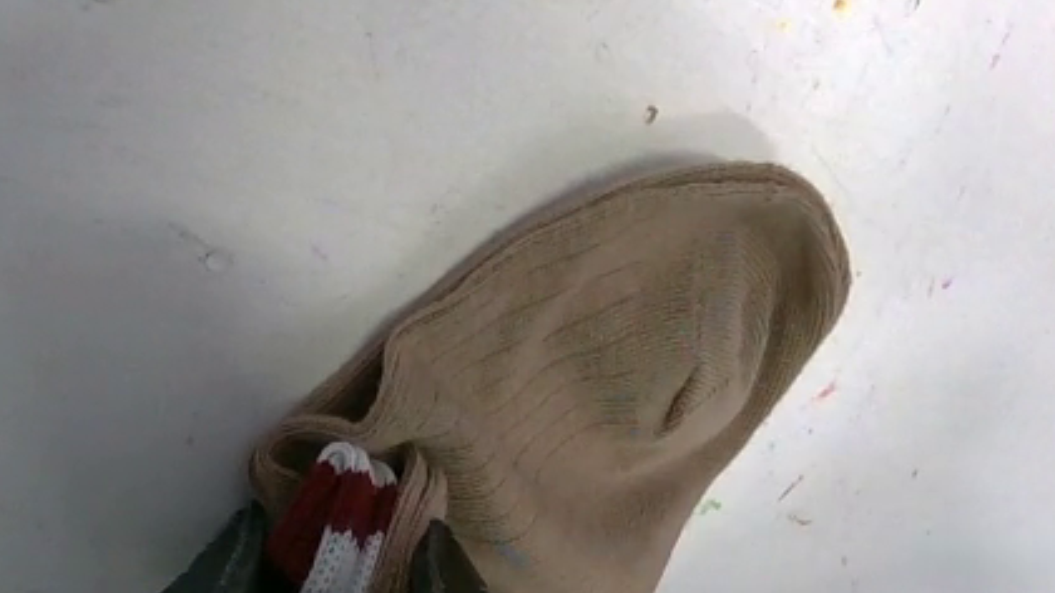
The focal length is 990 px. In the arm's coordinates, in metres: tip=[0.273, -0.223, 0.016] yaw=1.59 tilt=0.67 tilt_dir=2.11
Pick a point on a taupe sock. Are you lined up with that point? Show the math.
Taupe sock: at (616, 415)
Going straight down, the gripper lands at: (346, 537)
Error right in the picture ≈ 0.055 m
Error up in the picture ≈ 0.004 m
Picture right, in the arm's axes = (cos(yaw), sin(yaw)) = (cos(1.59), sin(1.59)) = (-0.019, 1.000)
Picture up, in the arm's axes = (-sin(yaw), cos(yaw)) = (-1.000, -0.019)
Move = error right * picture right + error up * picture up = 0.055 * (-0.019, 1.000) + 0.004 * (-1.000, -0.019) = (-0.005, 0.055) m
New position = tip + move = (0.273, -0.223) + (-0.005, 0.055) = (0.268, -0.168) m
Distance to move = sqrt((-0.005)^2 + 0.055^2) = 0.055 m
Lined up (within 0.02 m)? 0.055 >= 0.02, so no
